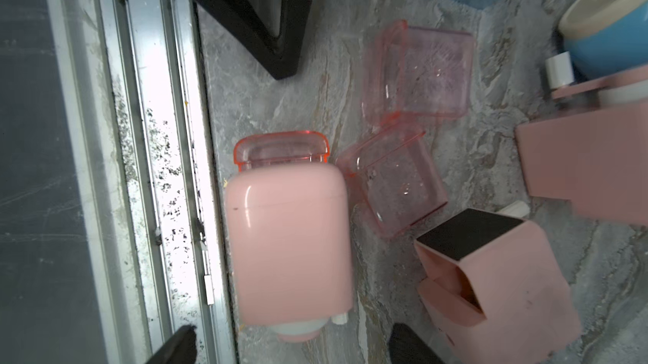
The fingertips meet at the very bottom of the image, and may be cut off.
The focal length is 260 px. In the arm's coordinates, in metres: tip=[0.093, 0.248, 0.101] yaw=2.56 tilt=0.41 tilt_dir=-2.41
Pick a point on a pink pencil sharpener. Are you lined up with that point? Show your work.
Pink pencil sharpener: pixel (288, 247)
Spot straight below the gripper: (291, 305)
Gap right in the image ≈ -0.002 m
Gap up in the image ≈ 0.026 m
Image right, in the arm's axes = (cos(yaw), sin(yaw)) = (cos(2.56), sin(2.56)) = (-0.836, 0.549)
Image up, in the arm's axes = (-sin(yaw), cos(yaw)) = (-0.549, -0.836)
Move = gap right × image right + gap up × image up = -0.002 × (-0.836, 0.549) + 0.026 × (-0.549, -0.836) = (-0.013, -0.023) m
New position = tip + move = (0.093, 0.248) + (-0.013, -0.023) = (0.080, 0.225) m
Length of the move = √((-0.013)² + (-0.023)²) = 0.026 m
Lined up (within 0.02 m)? 0.026 ≥ 0.02, so no
